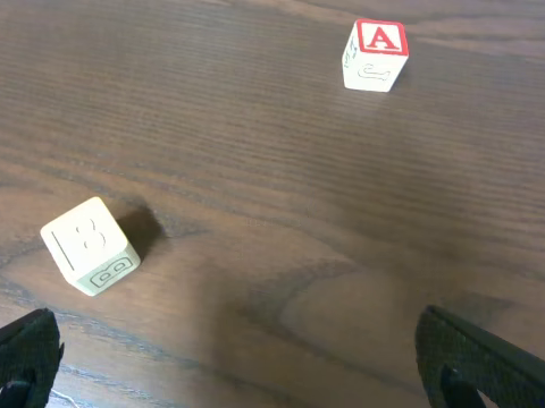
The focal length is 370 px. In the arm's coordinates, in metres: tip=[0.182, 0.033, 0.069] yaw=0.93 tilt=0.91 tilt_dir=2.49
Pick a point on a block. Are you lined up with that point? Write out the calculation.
Block: at (94, 255)
Spot straight below the gripper: (227, 362)
Gap right in the picture ≈ -0.058 m
Gap up in the picture ≈ 0.039 m
Picture right, in the arm's axes = (cos(yaw), sin(yaw)) = (cos(0.93), sin(0.93)) = (0.598, 0.802)
Picture up, in the arm's axes = (-sin(yaw), cos(yaw)) = (-0.802, 0.598)
Move = gap right * picture right + gap up * picture up = -0.058 * (0.598, 0.802) + 0.039 * (-0.802, 0.598) = (-0.066, -0.023) m
Target = tip + move = (0.182, 0.033) + (-0.066, -0.023) = (0.116, 0.010) m
Length of the move = sqrt((-0.066)^2 + (-0.023)^2) = 0.070 m
Lined up (within 0.02 m)? 0.070 >= 0.02, so no
